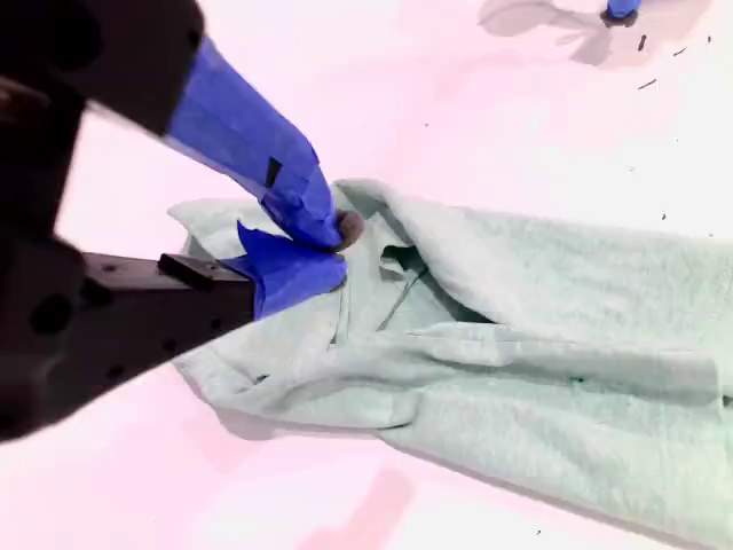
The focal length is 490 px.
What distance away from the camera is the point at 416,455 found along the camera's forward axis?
7.22 inches

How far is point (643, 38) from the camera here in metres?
0.257

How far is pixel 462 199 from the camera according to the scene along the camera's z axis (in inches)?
9.51

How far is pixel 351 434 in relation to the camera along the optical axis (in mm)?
197
